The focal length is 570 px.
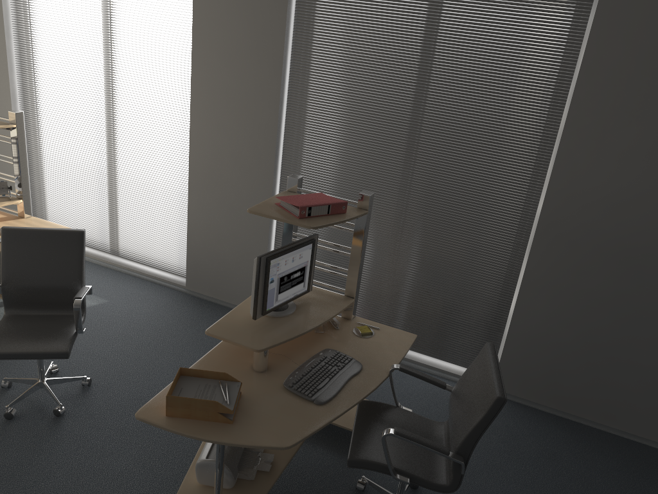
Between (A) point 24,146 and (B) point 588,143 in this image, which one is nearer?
(B) point 588,143

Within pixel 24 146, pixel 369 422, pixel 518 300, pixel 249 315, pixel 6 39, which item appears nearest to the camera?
pixel 369 422

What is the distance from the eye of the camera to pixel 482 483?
11.4ft

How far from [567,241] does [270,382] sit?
2201 millimetres

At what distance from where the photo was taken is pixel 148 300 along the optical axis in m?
5.02

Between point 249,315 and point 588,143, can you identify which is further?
point 588,143

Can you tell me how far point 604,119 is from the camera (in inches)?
137

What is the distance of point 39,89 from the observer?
17.3 feet

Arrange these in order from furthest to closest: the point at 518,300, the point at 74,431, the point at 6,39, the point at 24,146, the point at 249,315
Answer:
the point at 6,39, the point at 24,146, the point at 518,300, the point at 74,431, the point at 249,315

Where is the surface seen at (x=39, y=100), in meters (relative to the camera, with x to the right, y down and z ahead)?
(-2.69, -1.36, 5.30)

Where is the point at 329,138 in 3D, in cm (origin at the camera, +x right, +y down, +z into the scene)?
(0, -82, 430)

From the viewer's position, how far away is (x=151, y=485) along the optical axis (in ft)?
10.3

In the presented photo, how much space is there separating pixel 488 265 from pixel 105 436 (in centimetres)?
279

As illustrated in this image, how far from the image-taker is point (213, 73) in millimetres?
4434

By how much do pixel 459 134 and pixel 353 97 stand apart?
0.82 m

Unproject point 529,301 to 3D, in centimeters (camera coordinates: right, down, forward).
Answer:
(141, 38, 402)

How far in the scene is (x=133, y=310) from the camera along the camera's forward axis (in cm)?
483

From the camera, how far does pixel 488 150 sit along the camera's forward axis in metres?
3.88

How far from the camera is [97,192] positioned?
17.7ft

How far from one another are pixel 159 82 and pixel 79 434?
2916mm

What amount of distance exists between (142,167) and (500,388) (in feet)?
12.3

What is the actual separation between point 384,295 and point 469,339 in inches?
28.7

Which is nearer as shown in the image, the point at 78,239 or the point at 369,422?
the point at 369,422
